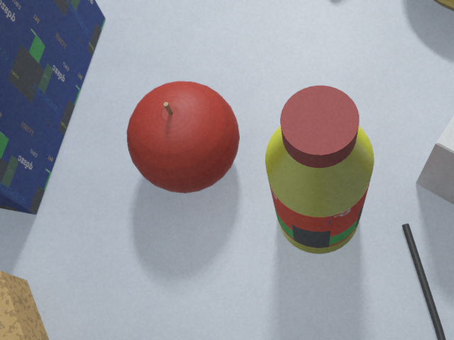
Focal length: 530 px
At what distance from the camera does the surface at (135, 273) appear? I need it in inches. Digits only.

12.6

is the surface at (81, 10) behind the bottle at pixel (319, 169) depth-wise

Yep.

What's the distance to the surface at (452, 6) from the camera position? I need it in inches. Digits only.

12.9

How far into the scene is the surface at (418, 103), counting from the camera? I need it in inches. Digits only.

13.1

